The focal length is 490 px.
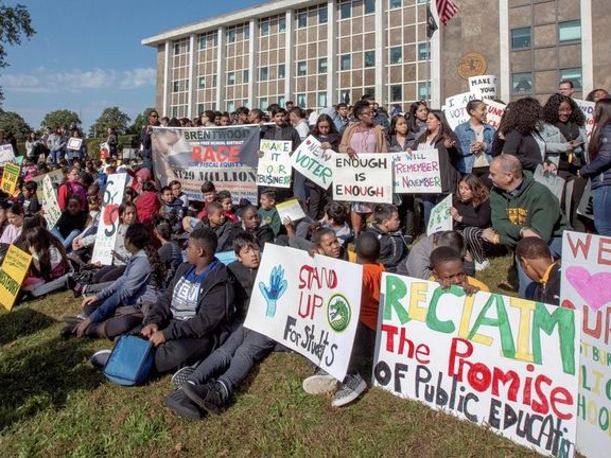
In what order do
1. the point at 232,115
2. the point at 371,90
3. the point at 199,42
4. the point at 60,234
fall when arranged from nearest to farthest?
the point at 60,234 < the point at 232,115 < the point at 371,90 < the point at 199,42

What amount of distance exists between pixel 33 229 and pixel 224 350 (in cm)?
424

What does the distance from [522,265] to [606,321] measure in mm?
1049

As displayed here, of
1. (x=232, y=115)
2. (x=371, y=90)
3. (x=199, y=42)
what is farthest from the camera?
(x=199, y=42)

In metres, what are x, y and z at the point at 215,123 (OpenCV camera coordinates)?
(-2.13, -2.52, 11.89)

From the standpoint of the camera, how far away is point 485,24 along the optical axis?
1072 inches

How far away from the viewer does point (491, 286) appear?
19.2 ft

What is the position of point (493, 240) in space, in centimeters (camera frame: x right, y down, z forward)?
(208, 12, 534)

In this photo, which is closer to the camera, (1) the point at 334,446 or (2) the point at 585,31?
(1) the point at 334,446

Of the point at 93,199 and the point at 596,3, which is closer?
the point at 93,199

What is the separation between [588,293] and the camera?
10.1 feet

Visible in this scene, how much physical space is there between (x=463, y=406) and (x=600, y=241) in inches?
55.1

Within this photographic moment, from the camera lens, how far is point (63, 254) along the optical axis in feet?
24.3

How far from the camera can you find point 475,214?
6388mm

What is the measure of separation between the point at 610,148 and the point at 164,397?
510 centimetres

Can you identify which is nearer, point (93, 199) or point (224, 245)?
point (224, 245)

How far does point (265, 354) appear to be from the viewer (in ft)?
14.8

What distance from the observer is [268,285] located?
4422 mm

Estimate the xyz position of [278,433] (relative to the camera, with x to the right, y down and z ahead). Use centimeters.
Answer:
(-18, 140, 338)

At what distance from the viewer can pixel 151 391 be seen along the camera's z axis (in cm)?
405

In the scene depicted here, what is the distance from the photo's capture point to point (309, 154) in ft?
28.0

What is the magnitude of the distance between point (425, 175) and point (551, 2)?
24.4m

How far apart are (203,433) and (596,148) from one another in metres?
5.08
